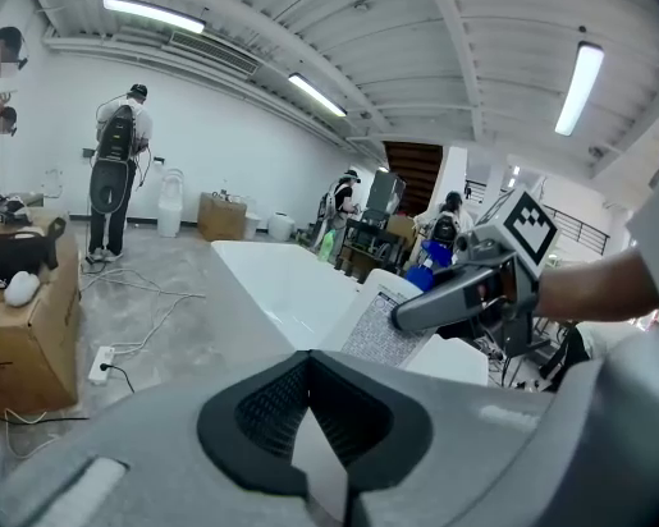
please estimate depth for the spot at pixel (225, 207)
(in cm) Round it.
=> 257 centimetres.
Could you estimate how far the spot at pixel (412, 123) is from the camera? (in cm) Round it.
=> 299 centimetres.
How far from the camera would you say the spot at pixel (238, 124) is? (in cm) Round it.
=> 281 centimetres.
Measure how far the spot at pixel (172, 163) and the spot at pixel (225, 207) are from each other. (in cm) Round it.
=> 129 centimetres.
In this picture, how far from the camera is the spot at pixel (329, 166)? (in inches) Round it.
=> 188 inches.
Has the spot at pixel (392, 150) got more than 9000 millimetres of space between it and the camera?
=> No.
